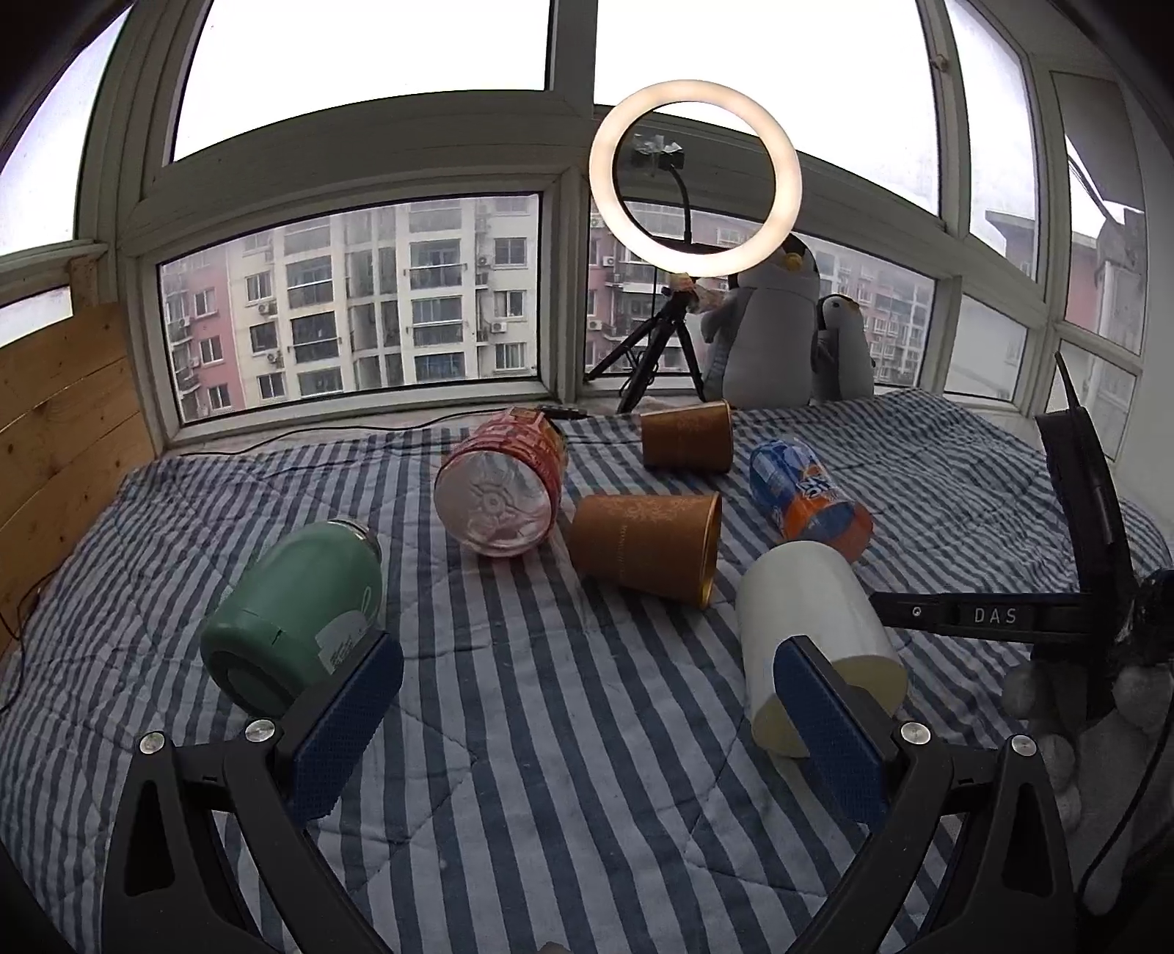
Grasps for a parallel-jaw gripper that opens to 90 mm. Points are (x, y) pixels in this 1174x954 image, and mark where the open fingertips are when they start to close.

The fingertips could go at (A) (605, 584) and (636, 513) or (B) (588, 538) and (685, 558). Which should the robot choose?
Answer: A

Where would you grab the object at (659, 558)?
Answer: [[564, 533], [711, 564]]

